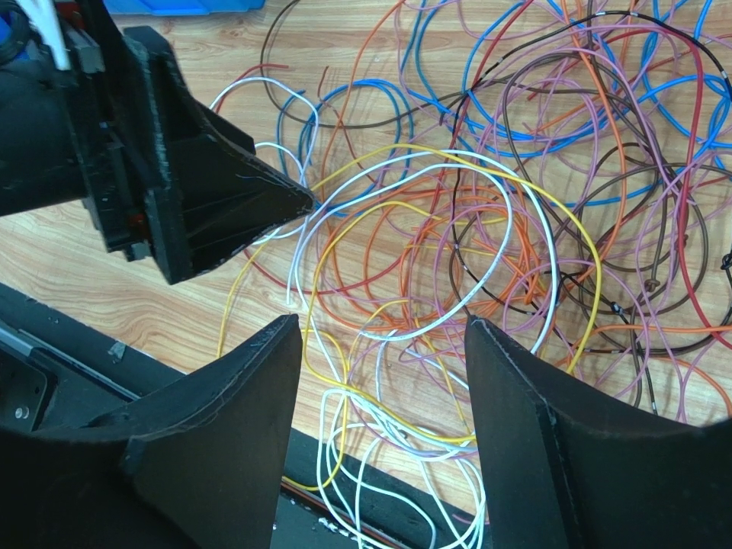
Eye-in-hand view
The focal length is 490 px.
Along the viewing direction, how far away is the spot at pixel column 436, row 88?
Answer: 31.2 cm
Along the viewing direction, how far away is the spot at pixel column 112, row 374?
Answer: 42.1 cm
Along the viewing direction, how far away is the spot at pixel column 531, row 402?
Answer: 8.1 cm
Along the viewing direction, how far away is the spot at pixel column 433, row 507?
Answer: 26.5 cm
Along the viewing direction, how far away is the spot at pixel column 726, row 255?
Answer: 22.2 cm
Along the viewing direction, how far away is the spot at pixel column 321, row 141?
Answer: 34.7 cm
